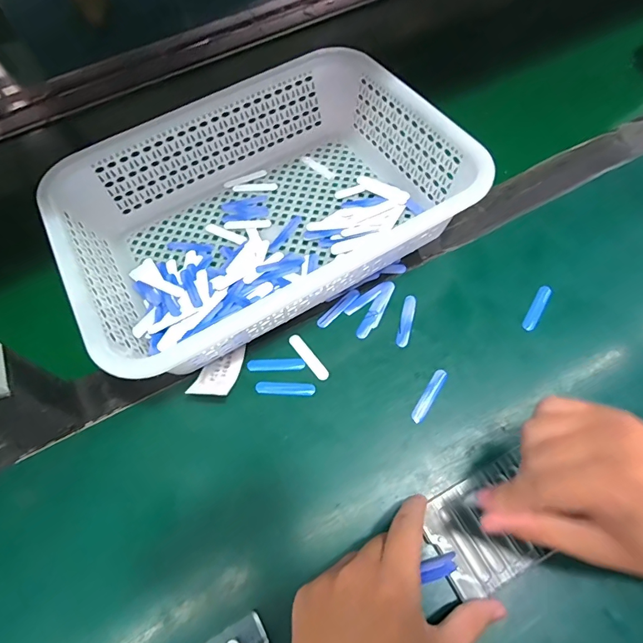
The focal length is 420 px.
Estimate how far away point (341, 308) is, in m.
0.397
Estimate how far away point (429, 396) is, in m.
0.354
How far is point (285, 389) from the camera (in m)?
0.365
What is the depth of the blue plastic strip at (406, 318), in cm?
38.8
